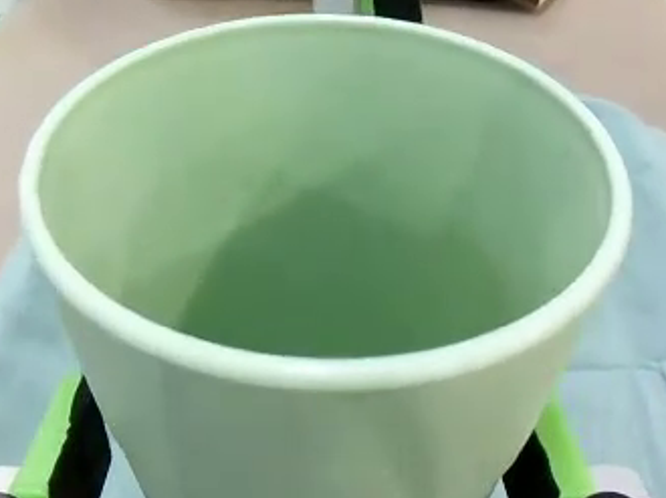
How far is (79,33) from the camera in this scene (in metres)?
0.52

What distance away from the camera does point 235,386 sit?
0.216ft

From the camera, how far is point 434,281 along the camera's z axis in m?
0.14

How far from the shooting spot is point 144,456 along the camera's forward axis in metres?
0.09

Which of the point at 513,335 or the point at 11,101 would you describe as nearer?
the point at 513,335

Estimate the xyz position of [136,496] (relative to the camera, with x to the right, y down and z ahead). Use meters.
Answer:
(-0.064, 0.083, 0.227)

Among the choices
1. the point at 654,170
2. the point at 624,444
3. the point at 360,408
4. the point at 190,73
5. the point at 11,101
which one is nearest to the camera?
the point at 360,408

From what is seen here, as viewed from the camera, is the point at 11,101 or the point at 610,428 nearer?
the point at 610,428

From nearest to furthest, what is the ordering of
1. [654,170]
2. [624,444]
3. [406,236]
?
[406,236] < [624,444] < [654,170]

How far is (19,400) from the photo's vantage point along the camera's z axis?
9.49 inches

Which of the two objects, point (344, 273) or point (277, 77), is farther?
point (344, 273)

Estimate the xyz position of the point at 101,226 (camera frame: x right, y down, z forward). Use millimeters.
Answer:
(-37, -3, 112)

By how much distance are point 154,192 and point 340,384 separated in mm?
68

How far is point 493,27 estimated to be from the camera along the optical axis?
0.54m

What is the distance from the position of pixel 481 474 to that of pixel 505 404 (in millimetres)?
17

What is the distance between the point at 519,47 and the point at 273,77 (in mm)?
429

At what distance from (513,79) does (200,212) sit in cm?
6.0

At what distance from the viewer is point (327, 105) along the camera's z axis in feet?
0.41

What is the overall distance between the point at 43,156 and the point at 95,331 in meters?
0.03

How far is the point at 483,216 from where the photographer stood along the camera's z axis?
0.12 meters

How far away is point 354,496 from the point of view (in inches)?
3.15

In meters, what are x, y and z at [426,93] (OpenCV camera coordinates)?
(0.016, -0.026, 0.119)

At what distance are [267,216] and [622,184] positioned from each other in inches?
2.81
